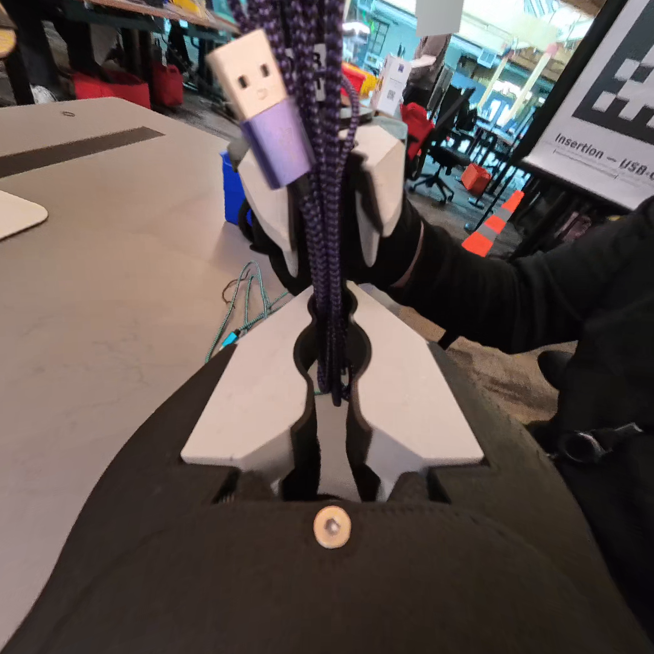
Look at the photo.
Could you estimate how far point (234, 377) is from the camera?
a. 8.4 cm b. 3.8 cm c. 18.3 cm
a.
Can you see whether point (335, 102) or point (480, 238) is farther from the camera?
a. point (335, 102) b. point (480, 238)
b.
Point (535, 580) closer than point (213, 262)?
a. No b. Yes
b.
